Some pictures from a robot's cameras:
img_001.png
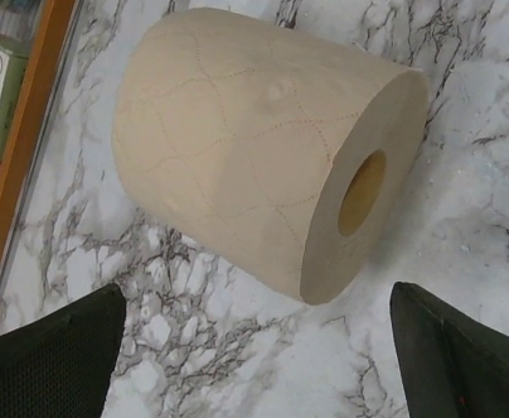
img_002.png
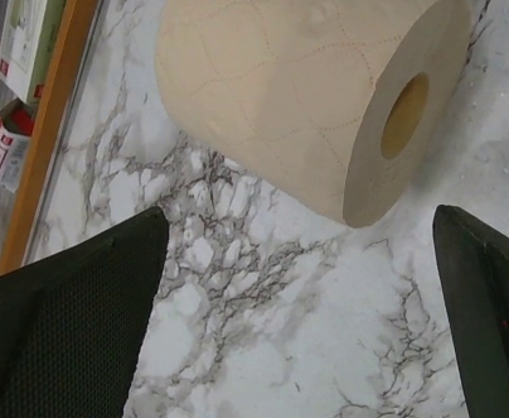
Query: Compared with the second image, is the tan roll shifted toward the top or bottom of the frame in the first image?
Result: Bottom.
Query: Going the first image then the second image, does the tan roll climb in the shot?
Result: Yes.
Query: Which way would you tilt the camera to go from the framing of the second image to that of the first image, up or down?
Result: Up.
